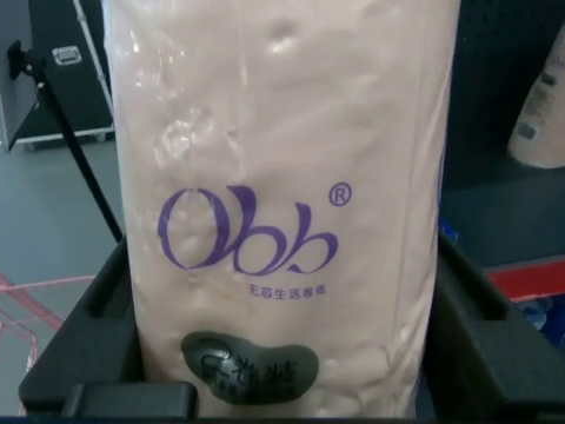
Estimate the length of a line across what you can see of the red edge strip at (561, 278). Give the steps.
Physical size ~ 3.7 cm
Endpoints: (559, 261), (564, 292)
Apparent size = sqrt((564 - 559)**2 + (292 - 261)**2) = 31 px
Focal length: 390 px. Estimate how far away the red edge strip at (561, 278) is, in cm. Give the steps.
Depth = focal length * physical size / apparent size = 390 * 3.7 / 31 = 46.5 cm
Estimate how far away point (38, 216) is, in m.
2.094
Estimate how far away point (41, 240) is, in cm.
194.9
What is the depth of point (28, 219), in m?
2.084
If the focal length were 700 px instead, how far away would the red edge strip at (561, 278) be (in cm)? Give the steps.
Depth = focal length * physical size / apparent size = 700 * 3.7 / 31 = 83.5 cm
